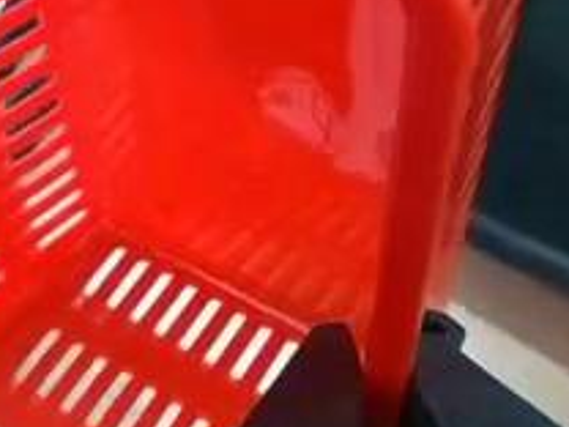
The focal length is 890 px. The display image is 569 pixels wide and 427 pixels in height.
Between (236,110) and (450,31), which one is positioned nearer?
(450,31)

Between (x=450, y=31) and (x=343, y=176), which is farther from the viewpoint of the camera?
(x=343, y=176)

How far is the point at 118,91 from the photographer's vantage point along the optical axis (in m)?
0.18

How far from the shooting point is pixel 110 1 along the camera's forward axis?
17.4 centimetres

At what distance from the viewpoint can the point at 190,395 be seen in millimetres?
173

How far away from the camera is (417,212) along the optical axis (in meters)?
0.08

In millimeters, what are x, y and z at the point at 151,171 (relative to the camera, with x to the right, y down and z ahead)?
(-29, -9, 191)

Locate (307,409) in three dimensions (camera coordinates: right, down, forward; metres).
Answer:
(0.002, 0.018, 0.080)

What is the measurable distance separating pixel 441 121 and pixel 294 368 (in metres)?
0.03

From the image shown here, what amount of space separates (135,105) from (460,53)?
0.13 meters

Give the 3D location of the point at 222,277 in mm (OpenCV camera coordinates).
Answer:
(-13, 14, 191)

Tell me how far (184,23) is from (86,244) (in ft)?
0.20

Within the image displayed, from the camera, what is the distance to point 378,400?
9.1 cm

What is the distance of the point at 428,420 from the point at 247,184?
0.332 feet

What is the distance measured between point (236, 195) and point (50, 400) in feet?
0.18

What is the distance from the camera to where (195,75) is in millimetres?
172

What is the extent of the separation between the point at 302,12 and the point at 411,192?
0.267 feet

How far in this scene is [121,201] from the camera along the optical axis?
199mm

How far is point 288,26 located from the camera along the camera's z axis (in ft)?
0.50

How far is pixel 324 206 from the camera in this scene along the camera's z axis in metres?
0.17
